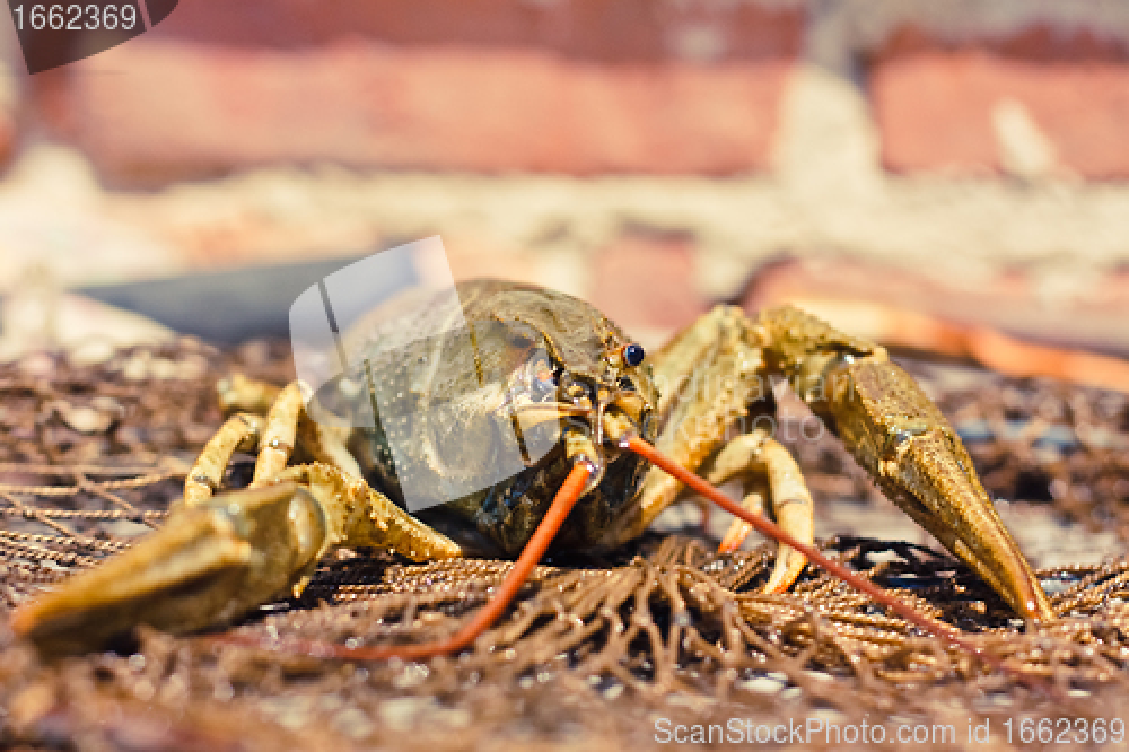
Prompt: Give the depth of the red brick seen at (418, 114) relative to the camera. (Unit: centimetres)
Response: 32.0 centimetres

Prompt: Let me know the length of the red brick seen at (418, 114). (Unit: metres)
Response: 0.215 metres

